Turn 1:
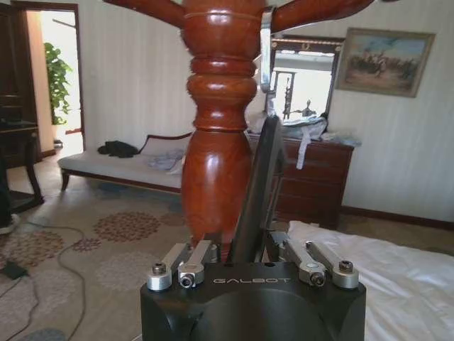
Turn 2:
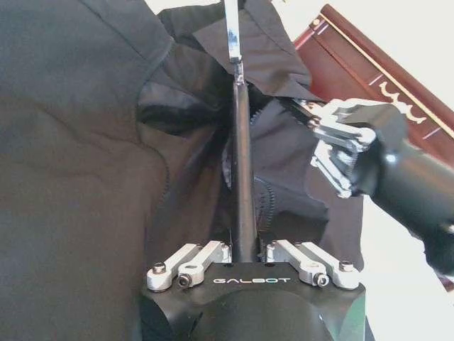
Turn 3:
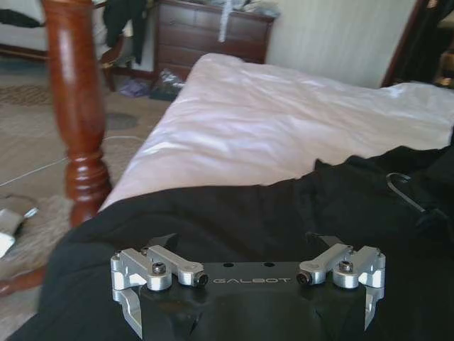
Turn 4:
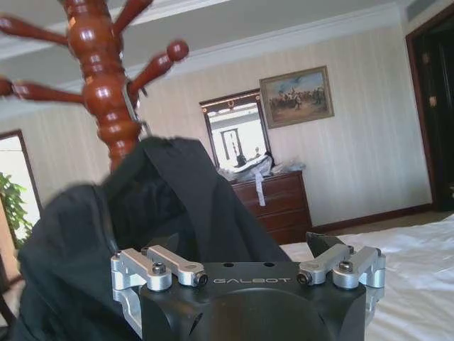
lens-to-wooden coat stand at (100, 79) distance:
0.42 m
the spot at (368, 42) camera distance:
3.30 m
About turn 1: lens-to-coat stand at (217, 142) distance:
0.28 m
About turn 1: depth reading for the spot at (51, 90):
4.46 m
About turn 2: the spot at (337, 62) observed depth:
1.96 m
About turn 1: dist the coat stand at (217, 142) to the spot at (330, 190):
2.78 m
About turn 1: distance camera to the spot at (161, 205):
3.03 m
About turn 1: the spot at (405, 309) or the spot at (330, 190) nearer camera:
the spot at (405, 309)
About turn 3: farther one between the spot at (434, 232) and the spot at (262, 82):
the spot at (262, 82)
